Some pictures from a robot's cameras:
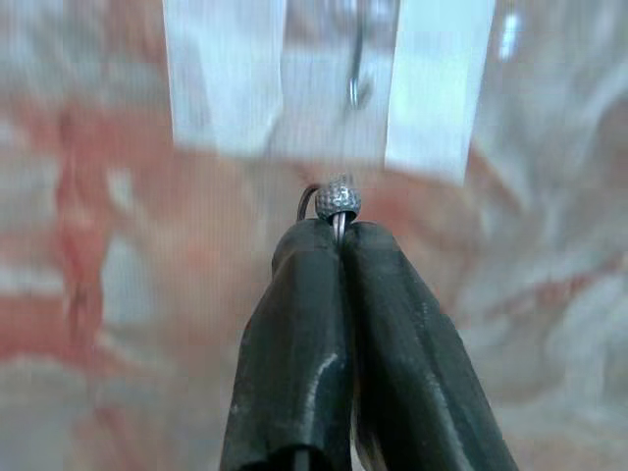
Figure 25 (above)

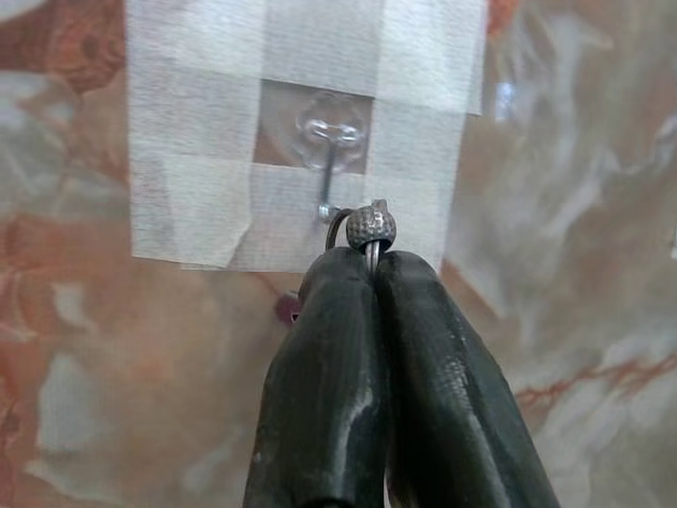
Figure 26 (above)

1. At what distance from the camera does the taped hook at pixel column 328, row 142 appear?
5.4 in.
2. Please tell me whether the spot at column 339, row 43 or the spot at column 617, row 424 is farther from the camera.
The spot at column 617, row 424.
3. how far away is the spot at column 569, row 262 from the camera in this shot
6.8 in.
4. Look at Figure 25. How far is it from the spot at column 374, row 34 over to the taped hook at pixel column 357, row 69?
0.5 in.
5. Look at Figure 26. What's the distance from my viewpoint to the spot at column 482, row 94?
5.7 in.
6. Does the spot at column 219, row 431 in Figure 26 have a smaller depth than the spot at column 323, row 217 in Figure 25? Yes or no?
No.
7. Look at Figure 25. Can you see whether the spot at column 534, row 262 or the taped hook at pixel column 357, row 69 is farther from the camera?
The spot at column 534, row 262.
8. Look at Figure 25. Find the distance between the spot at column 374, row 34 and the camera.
5.0 in.
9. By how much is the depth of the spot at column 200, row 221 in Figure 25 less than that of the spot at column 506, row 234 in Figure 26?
0.9 in.
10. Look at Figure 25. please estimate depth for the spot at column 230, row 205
5.5 in.
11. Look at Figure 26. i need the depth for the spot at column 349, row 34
5.0 in.
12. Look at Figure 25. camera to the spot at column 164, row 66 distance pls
4.8 in.
